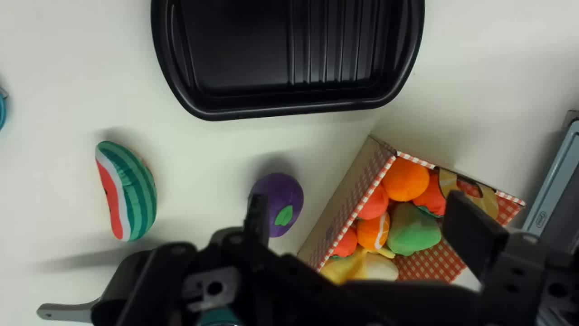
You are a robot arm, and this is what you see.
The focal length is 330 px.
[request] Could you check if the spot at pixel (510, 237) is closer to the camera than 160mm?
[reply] yes
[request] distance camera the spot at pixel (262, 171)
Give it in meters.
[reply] 0.424
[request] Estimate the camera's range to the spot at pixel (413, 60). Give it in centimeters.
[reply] 35.2
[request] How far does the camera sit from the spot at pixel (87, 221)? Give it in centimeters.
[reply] 43.4
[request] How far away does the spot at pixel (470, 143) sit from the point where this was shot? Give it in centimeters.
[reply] 44.0
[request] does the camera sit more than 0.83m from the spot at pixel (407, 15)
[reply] no
